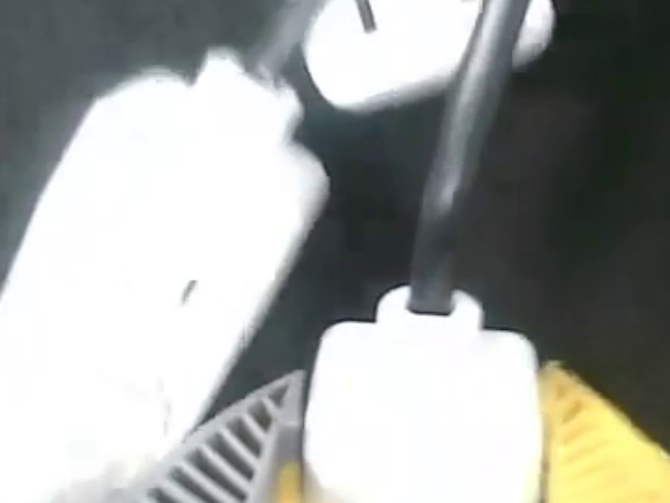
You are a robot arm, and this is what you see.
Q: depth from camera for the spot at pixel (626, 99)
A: 111 mm
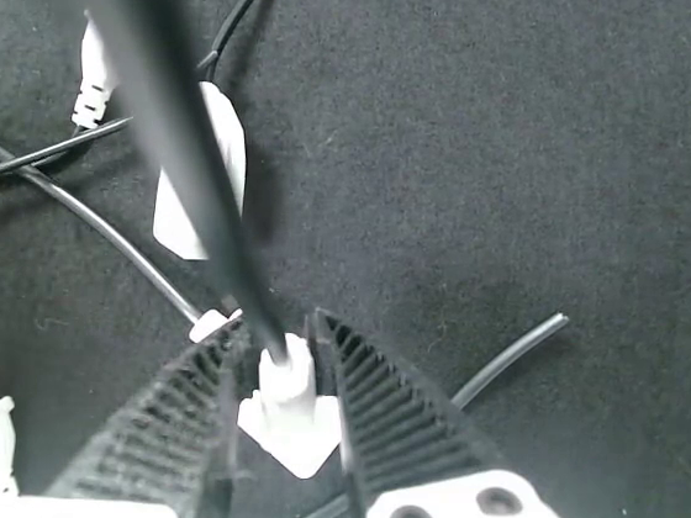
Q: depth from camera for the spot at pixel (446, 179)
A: 190 mm
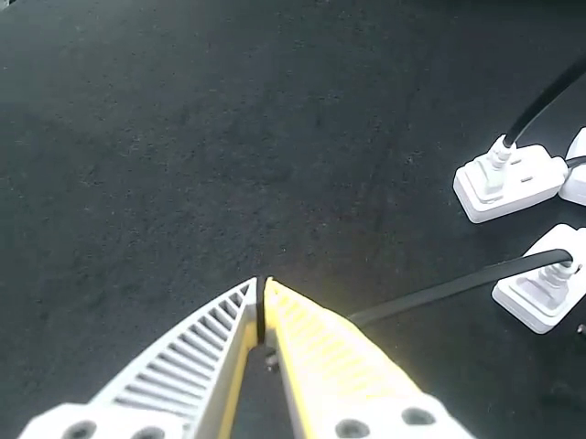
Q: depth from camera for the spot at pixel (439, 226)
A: 234 mm
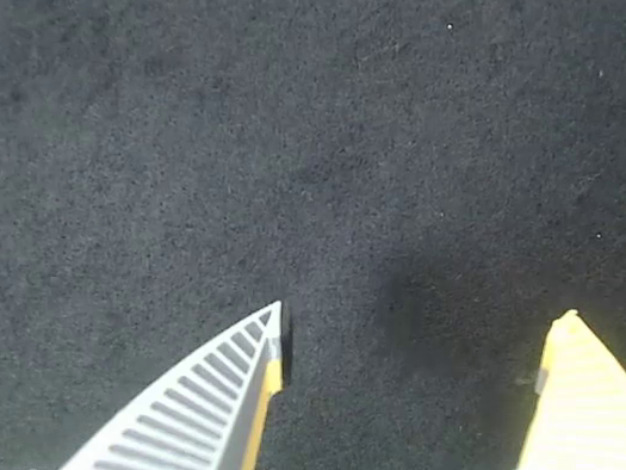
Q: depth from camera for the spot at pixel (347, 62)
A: 158 mm
